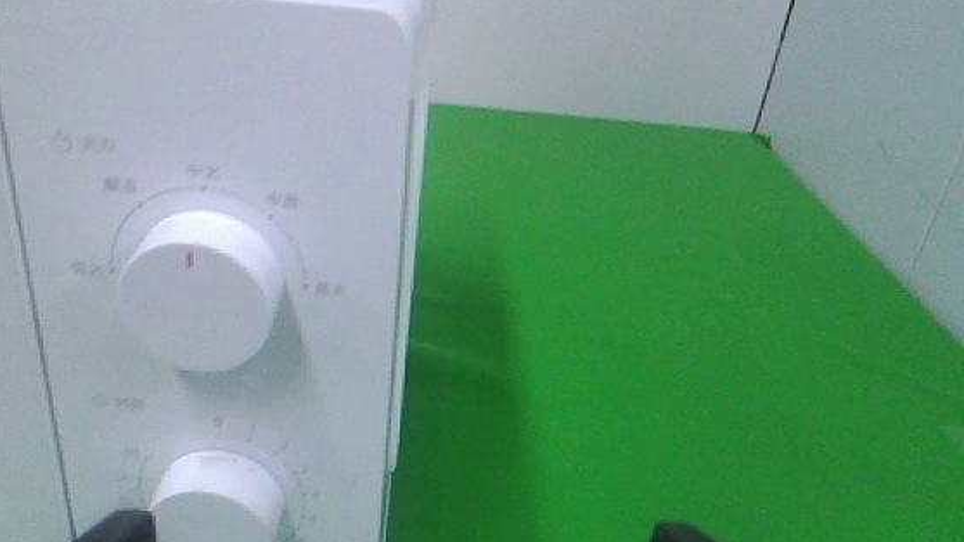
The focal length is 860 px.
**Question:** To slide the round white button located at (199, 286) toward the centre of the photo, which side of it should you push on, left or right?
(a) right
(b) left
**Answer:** (b) left

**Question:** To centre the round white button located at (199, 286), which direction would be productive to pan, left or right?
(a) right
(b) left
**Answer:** (b) left

